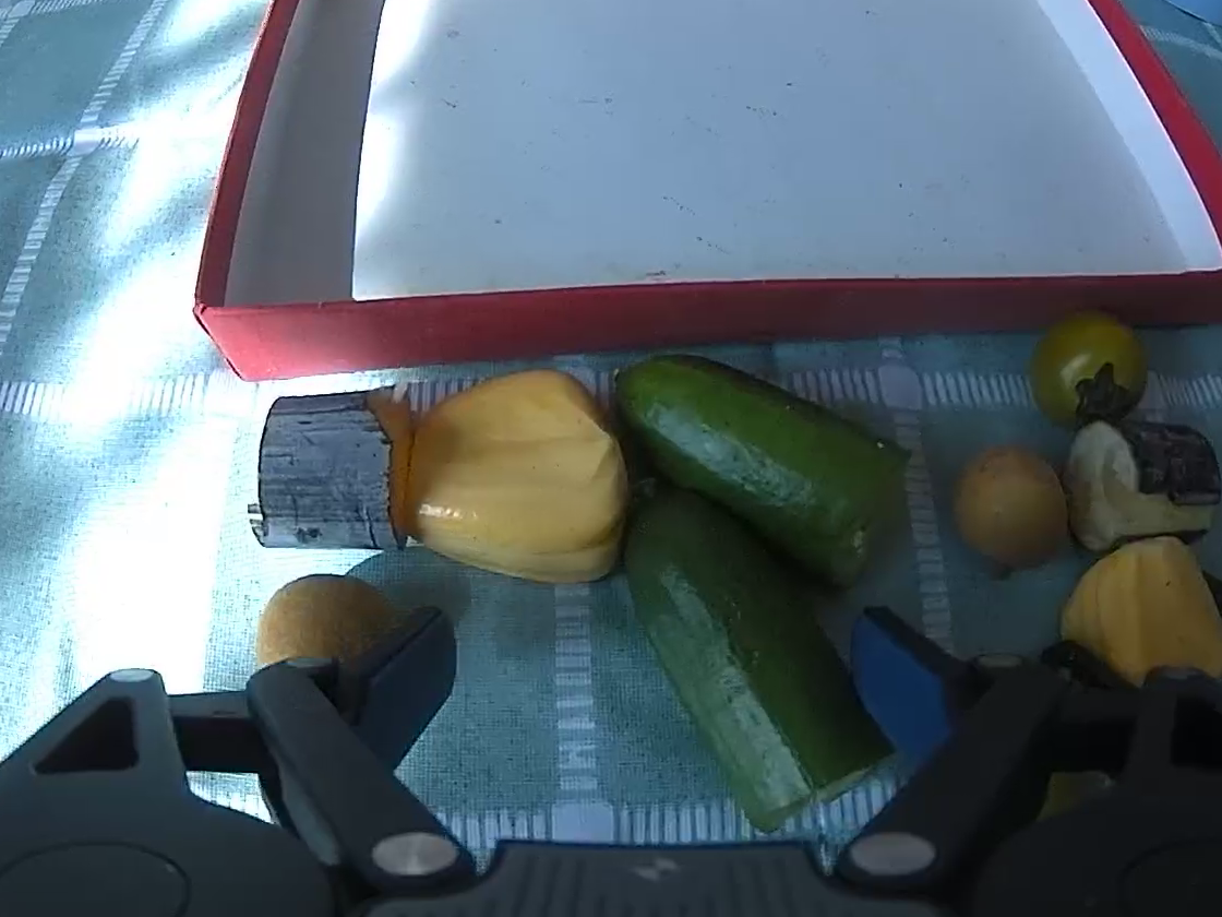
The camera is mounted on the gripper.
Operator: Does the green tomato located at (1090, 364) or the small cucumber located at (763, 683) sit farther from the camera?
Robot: the green tomato
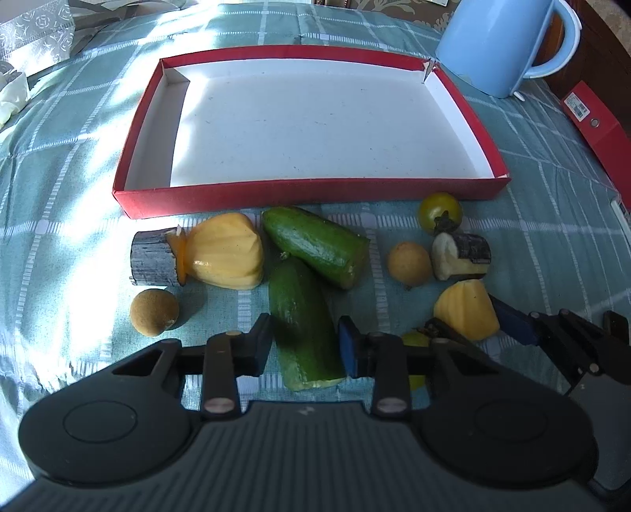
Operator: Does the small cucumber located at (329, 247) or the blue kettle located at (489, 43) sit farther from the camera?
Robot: the blue kettle
